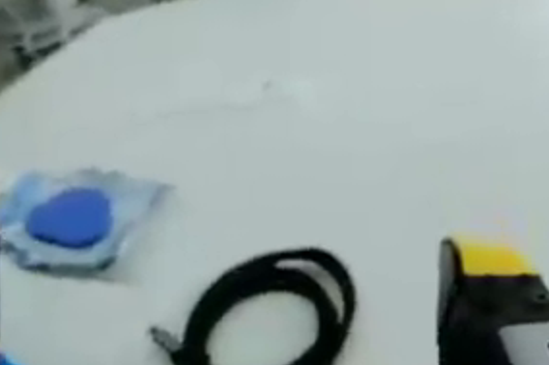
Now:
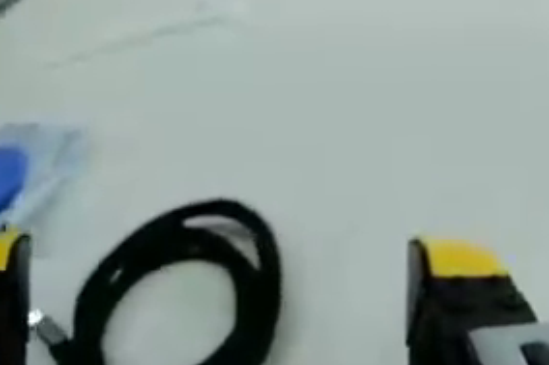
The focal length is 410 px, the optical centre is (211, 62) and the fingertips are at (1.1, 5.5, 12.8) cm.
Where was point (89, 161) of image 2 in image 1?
[177, 210]
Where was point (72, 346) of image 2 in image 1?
[185, 352]
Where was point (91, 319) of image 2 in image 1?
[198, 332]
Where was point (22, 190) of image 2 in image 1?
[111, 229]
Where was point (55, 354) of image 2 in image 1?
[173, 357]
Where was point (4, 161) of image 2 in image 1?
[89, 202]
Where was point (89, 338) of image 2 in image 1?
[197, 346]
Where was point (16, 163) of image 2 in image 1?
[101, 205]
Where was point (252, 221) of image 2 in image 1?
[335, 266]
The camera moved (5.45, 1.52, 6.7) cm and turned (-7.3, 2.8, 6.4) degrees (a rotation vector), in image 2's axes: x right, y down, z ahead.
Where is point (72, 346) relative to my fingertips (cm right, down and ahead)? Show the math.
In image 1: (185, 352)
Lens distortion: too large to triangulate
Depth by eye ~ 13.8 cm
Right of the camera ~ -6.0 cm
Down from the camera ~ 12.3 cm
Offset = (right, down, depth) - fingertips = (-6.0, 12.3, 13.8) - (1.1, 5.5, 12.8) = (-7.1, 6.8, 1.0) cm
Would the fingertips close on that exact spot? no
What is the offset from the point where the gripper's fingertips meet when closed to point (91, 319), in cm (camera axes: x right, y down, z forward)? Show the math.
In image 1: (198, 332)
Lens distortion: too large to triangulate
Depth by eye ~ 15.5 cm
Right of the camera ~ -5.5 cm
Down from the camera ~ 11.8 cm
Offset = (right, down, depth) - fingertips = (-5.5, 11.8, 15.5) - (1.1, 5.5, 12.8) = (-6.6, 6.3, 2.7) cm
Would the fingertips close on that exact spot? no
